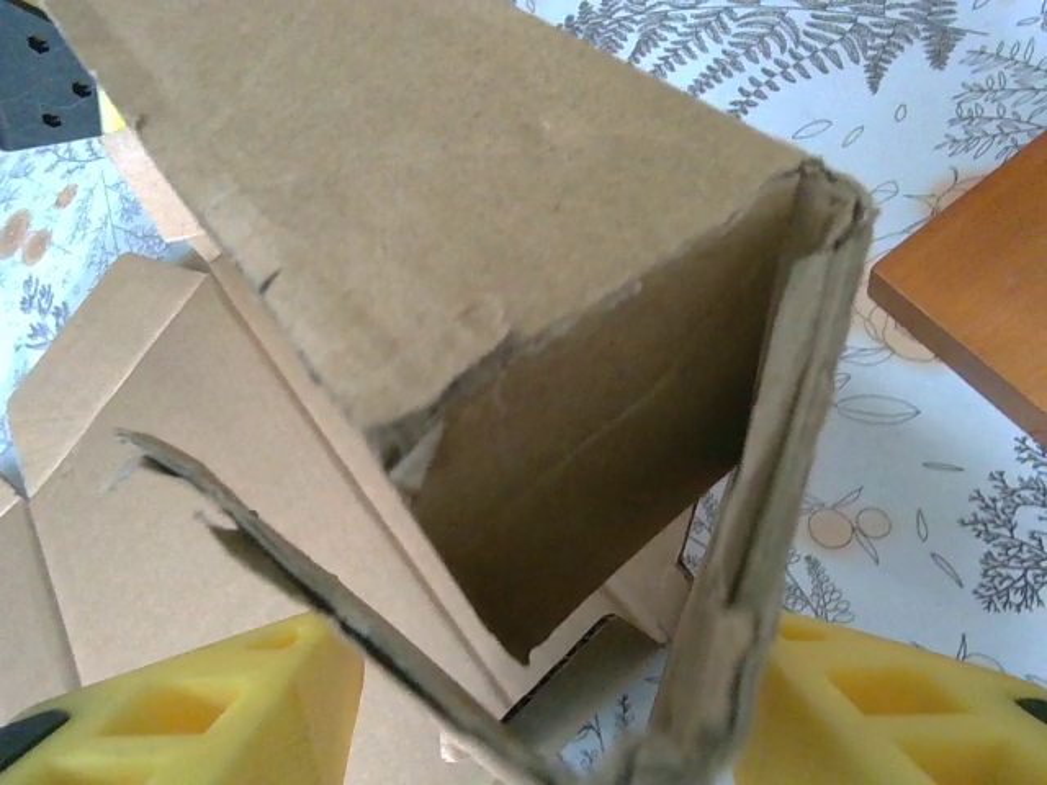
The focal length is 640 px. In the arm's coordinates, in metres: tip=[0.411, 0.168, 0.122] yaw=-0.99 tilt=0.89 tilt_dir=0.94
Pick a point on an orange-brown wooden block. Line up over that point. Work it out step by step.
Orange-brown wooden block: pixel (966, 285)
Where the gripper would land: (677, 637)
Offset right in the image ~ 0.087 m
Offset up in the image ~ 0.084 m
Image right, in the arm's axes = (cos(yaw), sin(yaw)) = (cos(-0.99), sin(-0.99)) = (0.549, -0.836)
Image up, in the arm's axes = (-sin(yaw), cos(yaw)) = (0.836, 0.549)
Move = offset right * image right + offset up * image up = 0.087 * (0.549, -0.836) + 0.084 * (0.836, 0.549) = (0.118, -0.027) m
Target = tip + move = (0.411, 0.168) + (0.118, -0.027) = (0.529, 0.141) m
Distance to move = sqrt(0.118**2 + (-0.027)**2) = 0.121 m
Lined up to begin with (within 0.02 m)? 0.121 >= 0.02, so no
